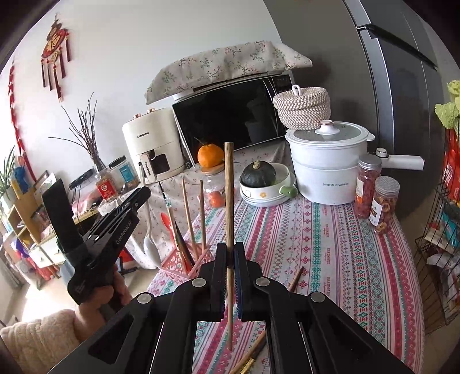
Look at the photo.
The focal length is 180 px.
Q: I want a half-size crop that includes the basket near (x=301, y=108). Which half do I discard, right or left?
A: Left.
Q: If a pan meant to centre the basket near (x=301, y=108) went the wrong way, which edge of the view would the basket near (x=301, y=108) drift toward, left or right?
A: Right.
